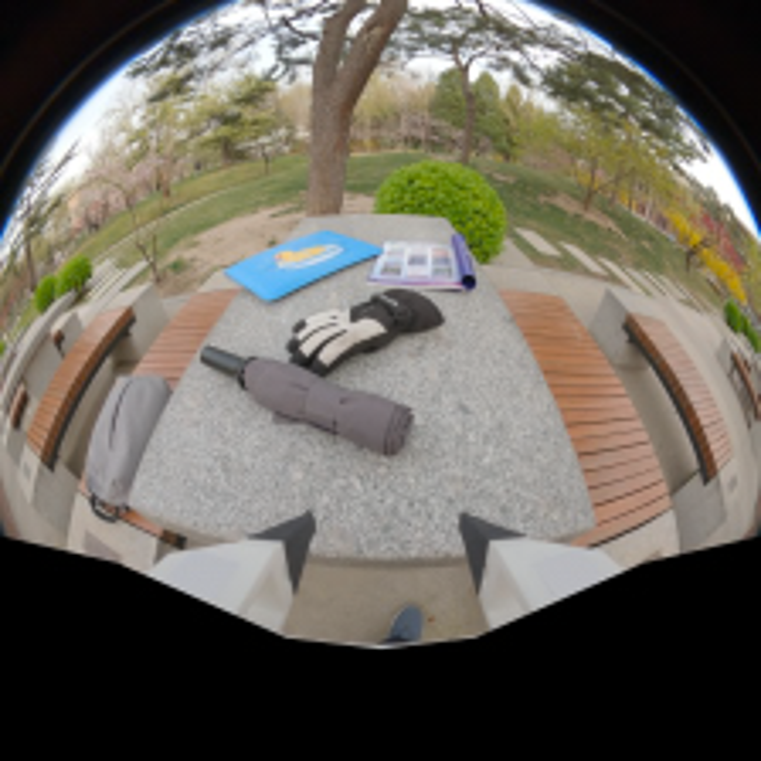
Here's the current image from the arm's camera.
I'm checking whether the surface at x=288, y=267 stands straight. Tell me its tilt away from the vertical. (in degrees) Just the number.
85
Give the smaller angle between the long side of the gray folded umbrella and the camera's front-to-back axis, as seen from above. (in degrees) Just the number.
65
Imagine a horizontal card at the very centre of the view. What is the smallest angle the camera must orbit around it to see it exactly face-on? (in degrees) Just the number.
45
